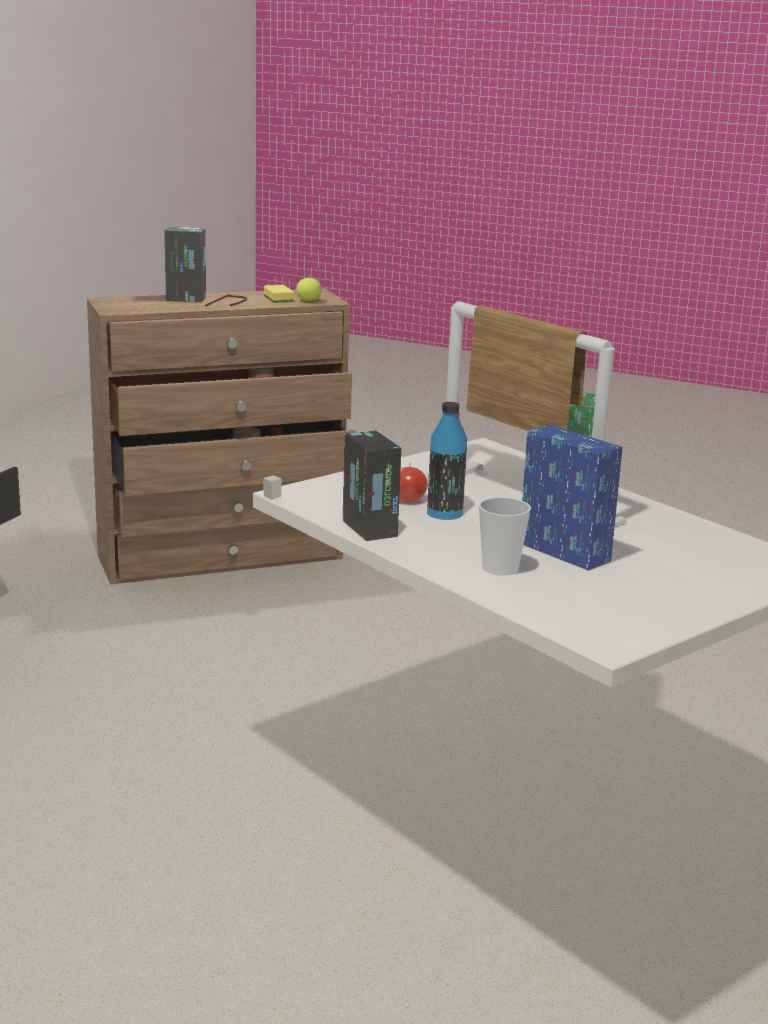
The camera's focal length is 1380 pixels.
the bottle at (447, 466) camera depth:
2.40m.
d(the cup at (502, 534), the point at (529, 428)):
0.33m.
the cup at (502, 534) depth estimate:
2.18m.
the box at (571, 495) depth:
2.23m.
